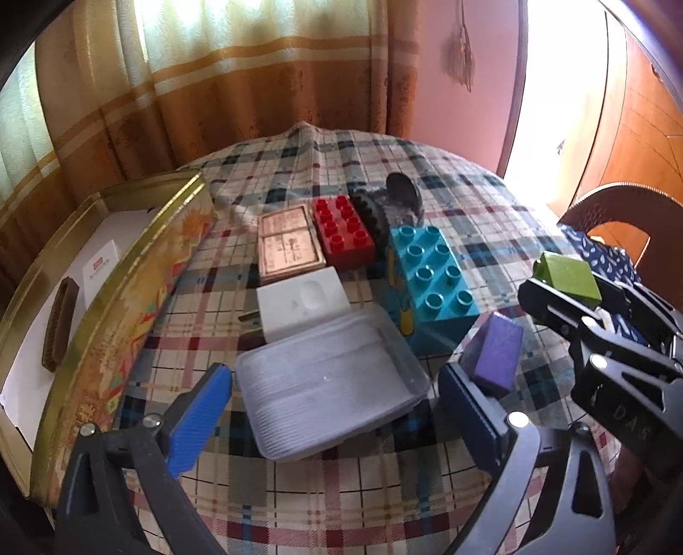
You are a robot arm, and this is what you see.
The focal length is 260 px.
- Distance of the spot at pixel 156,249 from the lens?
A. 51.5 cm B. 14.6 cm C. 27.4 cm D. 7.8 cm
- B
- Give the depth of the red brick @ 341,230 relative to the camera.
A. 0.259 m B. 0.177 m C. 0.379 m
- B
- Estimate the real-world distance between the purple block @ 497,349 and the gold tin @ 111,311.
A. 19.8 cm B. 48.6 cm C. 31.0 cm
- A
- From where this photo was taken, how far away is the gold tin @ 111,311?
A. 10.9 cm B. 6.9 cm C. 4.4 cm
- A
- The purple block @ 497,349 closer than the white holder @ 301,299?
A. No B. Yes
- B
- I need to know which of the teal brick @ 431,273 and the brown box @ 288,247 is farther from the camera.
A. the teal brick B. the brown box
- B
